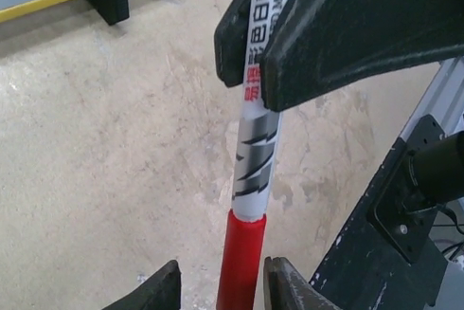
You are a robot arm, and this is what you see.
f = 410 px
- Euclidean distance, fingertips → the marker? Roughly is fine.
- The Euclidean distance from the gripper fingertips to the marker is 5cm.
